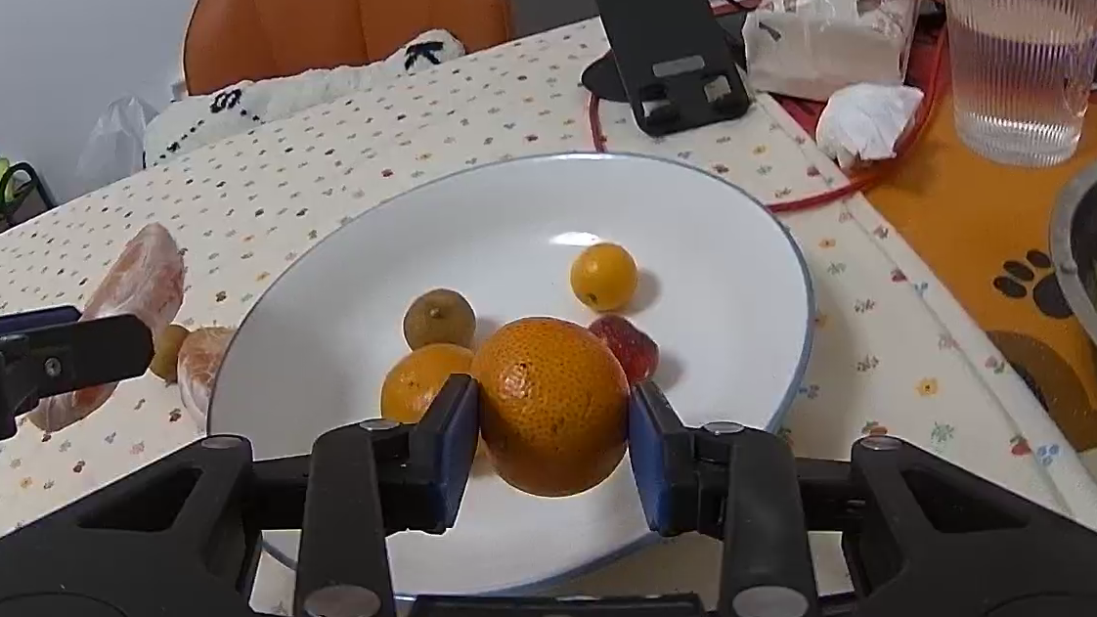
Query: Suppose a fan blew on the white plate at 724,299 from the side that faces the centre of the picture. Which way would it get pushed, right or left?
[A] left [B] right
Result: [B] right
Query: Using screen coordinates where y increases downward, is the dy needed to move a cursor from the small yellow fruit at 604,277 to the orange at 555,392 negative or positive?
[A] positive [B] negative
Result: [A] positive
